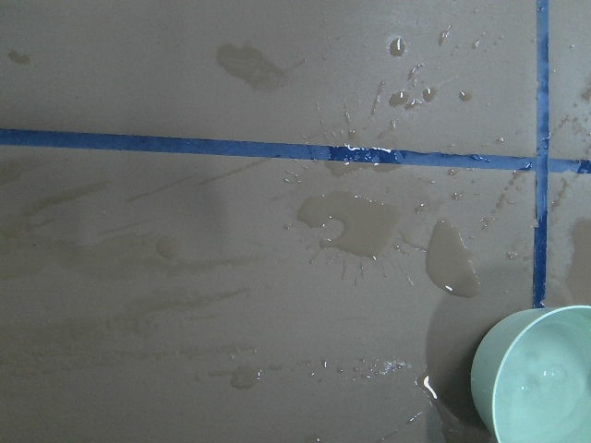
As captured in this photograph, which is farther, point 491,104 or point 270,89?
point 491,104

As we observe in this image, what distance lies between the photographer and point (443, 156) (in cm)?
30.5

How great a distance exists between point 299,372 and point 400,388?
0.240ft

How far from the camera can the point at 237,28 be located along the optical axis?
0.281 m

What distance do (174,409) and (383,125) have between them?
0.234 meters

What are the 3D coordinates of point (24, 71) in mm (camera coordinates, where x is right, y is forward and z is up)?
(-166, 261, 93)

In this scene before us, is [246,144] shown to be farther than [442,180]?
No

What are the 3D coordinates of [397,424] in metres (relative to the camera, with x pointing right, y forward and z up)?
(0.071, 0.301, -0.140)

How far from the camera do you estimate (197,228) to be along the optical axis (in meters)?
0.278

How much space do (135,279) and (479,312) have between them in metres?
0.239

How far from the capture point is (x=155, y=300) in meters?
0.274

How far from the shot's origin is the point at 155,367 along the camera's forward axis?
0.900ft

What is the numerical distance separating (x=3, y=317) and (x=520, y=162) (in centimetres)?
36.1

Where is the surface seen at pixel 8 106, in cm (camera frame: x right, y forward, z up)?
(-17.4, 25.9, 7.1)

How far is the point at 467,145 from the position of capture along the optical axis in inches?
12.13

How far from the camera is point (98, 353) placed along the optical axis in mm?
269

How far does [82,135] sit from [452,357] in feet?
0.952

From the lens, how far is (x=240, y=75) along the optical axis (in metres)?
0.282

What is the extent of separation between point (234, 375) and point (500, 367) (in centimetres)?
16.8

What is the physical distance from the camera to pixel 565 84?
0.320 metres
